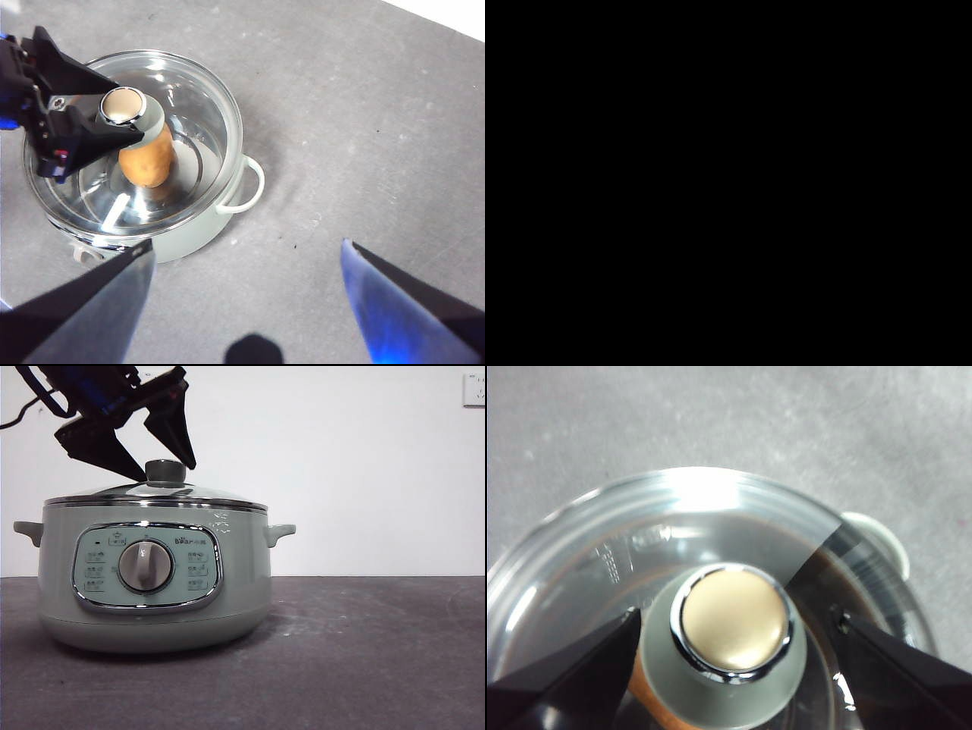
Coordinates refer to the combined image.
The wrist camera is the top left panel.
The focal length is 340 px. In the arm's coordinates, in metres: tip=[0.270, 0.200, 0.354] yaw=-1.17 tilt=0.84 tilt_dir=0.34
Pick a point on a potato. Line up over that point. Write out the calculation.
Potato: pixel (146, 162)
Spot straight below the gripper: (228, 321)
Error right in the image ≈ -0.105 m
Error up in the image ≈ 0.166 m
Image right, in the arm's axes = (cos(yaw), sin(yaw)) = (cos(-1.17), sin(-1.17)) = (0.390, -0.921)
Image up, in the arm's axes = (-sin(yaw), cos(yaw)) = (0.921, 0.390)
Move = error right · image right + error up · image up = -0.105 · (0.390, -0.921) + 0.166 · (0.921, 0.390) = (0.112, 0.161) m
Goal = tip + move = (0.270, 0.200) + (0.112, 0.161) = (0.382, 0.361) m
Length of the move = √(0.112² + 0.161²) = 0.196 m
Lined up before moving (within 0.02 m)? 0.196 ≥ 0.02, so no
